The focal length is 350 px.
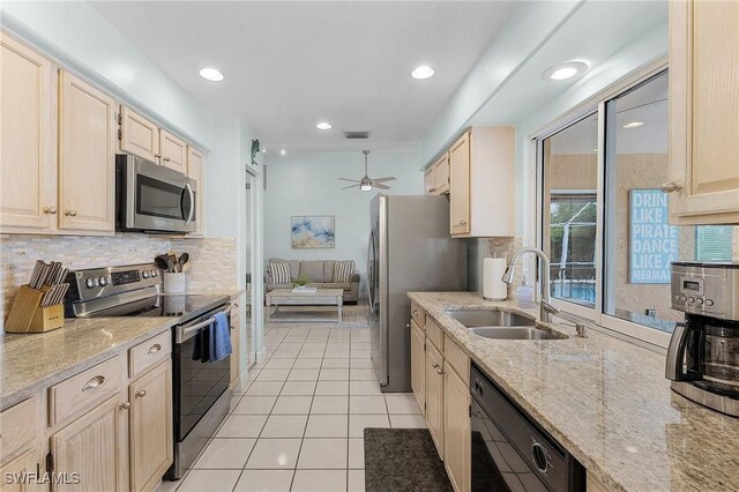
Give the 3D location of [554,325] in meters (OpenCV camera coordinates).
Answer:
(0.95, 0.41, 1.80)

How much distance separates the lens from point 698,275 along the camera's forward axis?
899mm

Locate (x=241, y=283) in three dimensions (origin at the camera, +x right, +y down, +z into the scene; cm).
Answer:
(-119, 35, 328)

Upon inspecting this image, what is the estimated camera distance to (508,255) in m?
2.67

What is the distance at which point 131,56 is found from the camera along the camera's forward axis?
2.04 metres

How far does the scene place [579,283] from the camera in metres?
2.11

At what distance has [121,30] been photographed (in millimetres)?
1914

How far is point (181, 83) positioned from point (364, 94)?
1.34m

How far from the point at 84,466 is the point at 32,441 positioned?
0.30 metres

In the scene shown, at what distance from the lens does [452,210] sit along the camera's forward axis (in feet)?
9.72

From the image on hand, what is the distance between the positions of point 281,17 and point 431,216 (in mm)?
1918

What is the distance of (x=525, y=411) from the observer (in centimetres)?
101

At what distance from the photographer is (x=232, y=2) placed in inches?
66.2

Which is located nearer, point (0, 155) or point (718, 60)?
point (718, 60)

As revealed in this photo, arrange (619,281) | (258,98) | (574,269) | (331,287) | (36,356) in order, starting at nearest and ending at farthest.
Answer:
(36,356), (619,281), (574,269), (258,98), (331,287)

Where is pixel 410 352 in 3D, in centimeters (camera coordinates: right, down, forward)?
(36, 95, 311)

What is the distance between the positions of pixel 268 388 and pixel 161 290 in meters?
1.25

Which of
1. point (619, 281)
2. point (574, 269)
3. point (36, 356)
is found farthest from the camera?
point (574, 269)

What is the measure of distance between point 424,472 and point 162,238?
2.67 m

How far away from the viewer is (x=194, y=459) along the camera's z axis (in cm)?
212

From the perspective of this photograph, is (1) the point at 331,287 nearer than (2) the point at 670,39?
No

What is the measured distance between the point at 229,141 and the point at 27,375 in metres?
2.51

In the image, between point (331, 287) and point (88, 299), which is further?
point (331, 287)
